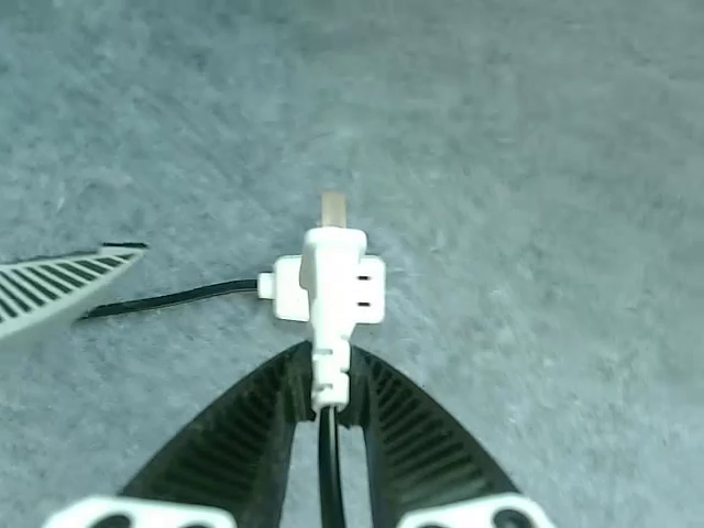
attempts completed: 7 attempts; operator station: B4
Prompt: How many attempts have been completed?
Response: 7 attempts

Prompt: Depth reading at the grey carpet located at (529, 165)? Tell me briefly.
Response: Looks like 23.9cm.

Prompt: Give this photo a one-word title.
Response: Plugging

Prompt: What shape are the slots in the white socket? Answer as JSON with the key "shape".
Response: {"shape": "rectangular"}

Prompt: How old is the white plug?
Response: The photo can't show how old the plug is.

Prompt: How far does pixel (241, 171) lie from the point of view of this shot? Tell me briefly.
Response: Around 22.8cm.

